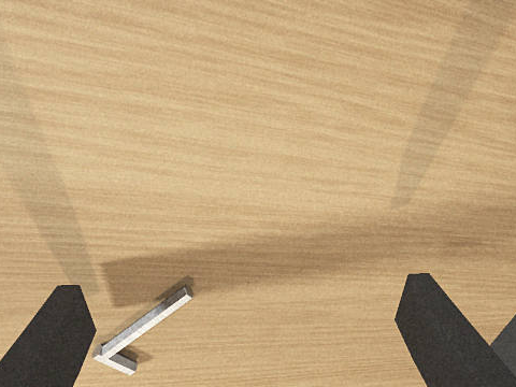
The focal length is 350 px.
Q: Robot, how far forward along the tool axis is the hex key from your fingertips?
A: 0.7 cm
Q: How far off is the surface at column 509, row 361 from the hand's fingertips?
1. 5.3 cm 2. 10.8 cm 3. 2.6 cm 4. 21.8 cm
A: 4
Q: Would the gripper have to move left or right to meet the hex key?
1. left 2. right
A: 1
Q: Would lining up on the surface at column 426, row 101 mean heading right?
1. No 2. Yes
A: 2
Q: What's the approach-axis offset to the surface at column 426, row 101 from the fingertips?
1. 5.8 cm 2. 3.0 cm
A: 2
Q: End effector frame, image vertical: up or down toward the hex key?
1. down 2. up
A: 1
